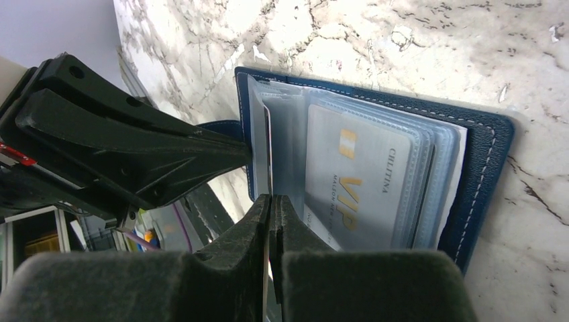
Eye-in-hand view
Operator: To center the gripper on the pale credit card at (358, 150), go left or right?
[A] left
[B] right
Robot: B
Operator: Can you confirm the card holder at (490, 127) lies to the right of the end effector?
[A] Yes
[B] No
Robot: A
